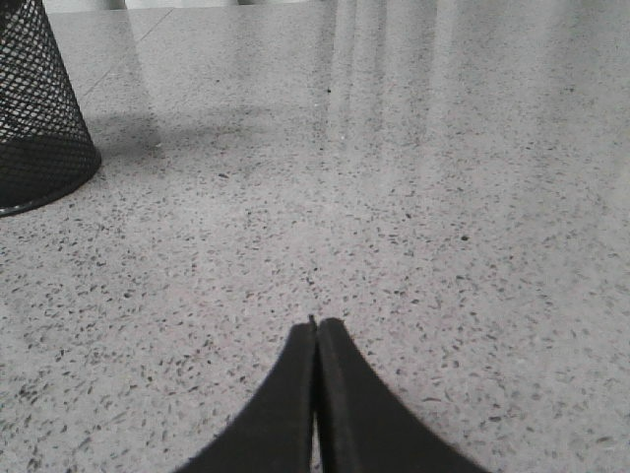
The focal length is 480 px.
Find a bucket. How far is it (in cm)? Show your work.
Location: (37, 119)
Opposite edges: (50, 26), (50, 202)
Span in the image = 202 - 26 = 176 px
True span ~ 8.5 cm
Depth = focal length * true span / span in the image = 480 * 8.5 / 176 = 23.2 cm
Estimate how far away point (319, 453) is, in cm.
11.6
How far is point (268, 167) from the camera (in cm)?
26.3
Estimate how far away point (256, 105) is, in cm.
32.9
